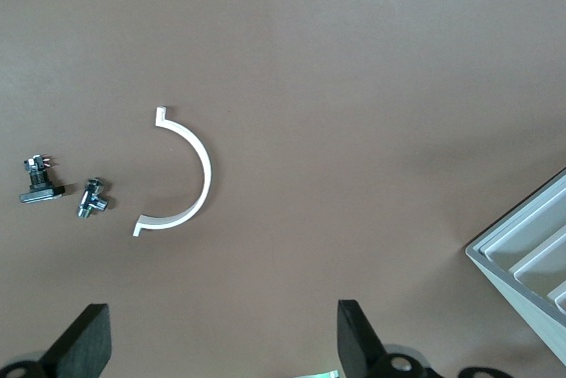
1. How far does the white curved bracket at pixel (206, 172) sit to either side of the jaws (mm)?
52 left
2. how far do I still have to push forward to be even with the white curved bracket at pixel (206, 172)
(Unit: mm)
391
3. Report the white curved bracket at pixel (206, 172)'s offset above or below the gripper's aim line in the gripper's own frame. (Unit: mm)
16 up
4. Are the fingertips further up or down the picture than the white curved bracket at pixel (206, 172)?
down
